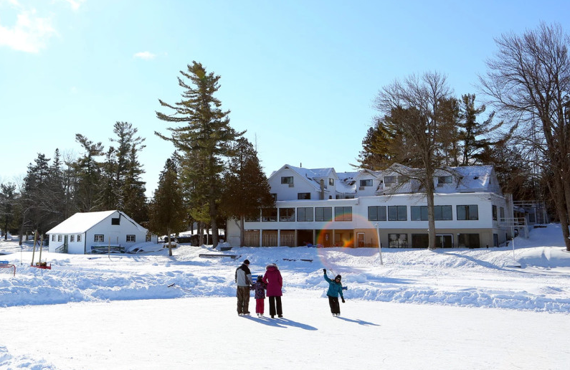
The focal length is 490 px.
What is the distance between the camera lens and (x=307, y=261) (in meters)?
35.8

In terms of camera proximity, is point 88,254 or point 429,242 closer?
point 429,242

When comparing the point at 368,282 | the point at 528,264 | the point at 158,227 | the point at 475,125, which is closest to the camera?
the point at 368,282

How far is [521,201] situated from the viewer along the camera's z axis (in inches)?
2244

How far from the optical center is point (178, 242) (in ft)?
226

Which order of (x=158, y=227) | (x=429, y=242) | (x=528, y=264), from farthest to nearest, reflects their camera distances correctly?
(x=158, y=227) > (x=429, y=242) > (x=528, y=264)

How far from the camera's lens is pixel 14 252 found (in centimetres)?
5894

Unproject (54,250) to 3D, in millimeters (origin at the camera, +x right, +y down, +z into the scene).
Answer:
(-26476, 7546, 56636)

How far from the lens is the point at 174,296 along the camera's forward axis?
19137 mm

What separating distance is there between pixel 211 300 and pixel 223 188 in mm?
33576

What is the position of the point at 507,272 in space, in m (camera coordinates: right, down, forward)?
(13.47, 5.30, 29.76)

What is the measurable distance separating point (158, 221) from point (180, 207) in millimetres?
2660

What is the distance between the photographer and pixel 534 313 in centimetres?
1487

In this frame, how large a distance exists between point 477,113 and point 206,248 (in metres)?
38.5

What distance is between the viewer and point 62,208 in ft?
242

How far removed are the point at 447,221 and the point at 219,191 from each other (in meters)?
23.0

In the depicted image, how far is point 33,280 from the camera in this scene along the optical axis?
59.9 feet

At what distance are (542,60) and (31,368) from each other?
35158mm

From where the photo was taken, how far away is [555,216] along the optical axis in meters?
58.2

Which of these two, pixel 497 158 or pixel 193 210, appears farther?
pixel 193 210

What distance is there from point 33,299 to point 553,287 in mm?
19444

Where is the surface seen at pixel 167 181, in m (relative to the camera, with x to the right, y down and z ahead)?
(-11.72, -0.39, 49.08)

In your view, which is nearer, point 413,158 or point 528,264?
point 528,264
